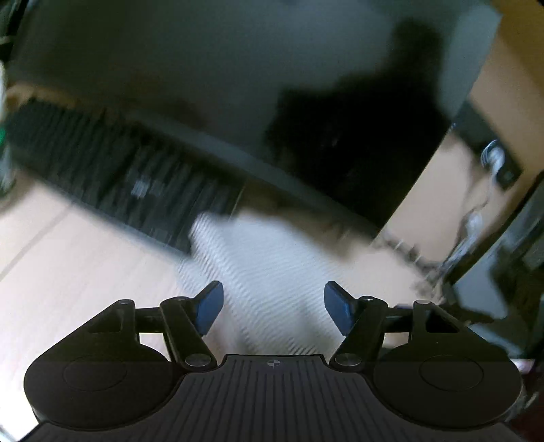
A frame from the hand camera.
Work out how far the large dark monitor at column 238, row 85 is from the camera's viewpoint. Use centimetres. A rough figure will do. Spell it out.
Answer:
twenty-two centimetres
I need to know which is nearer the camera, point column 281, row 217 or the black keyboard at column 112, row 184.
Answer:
the black keyboard at column 112, row 184
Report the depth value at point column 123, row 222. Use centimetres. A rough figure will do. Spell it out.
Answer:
twenty-two centimetres
